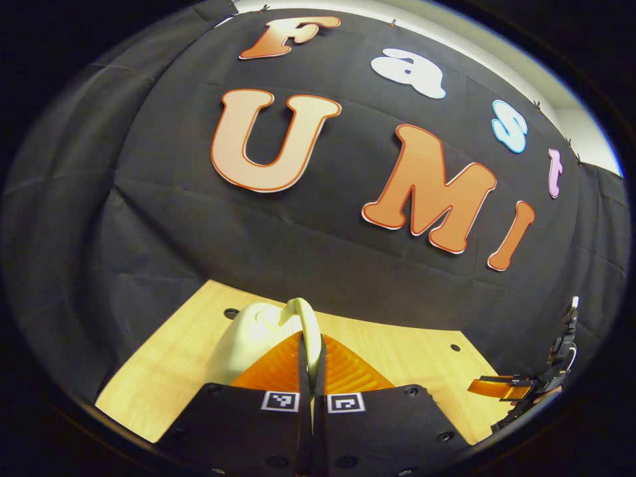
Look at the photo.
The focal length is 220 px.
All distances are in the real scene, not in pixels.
**What is the distance between the spot at pixel [477, 293] and the spot at pixel [171, 337], measured point to point? Roughly is fine.**
108cm

**What is the distance between the spot at pixel [452, 314] and the spot at pixel [354, 280], measured point to point? Roughly is fine.**
51cm

**What is the distance between the spot at pixel [285, 301] and the spot at pixel [214, 197], measured point to point? Roughly is fine.**
47cm

**which is deeper the spot at pixel [214, 197] or the spot at pixel [452, 314]**
the spot at pixel [452, 314]

**From this vantage point, how far off is the spot at pixel [354, 280]? Roughly is fine.**
67cm

**Tell me if the spot at pixel [285, 301] is beyond 50cm from the camera.**
yes

**Depth estimate for the spot at pixel [308, 228], please. Roughly is fine.**
61cm

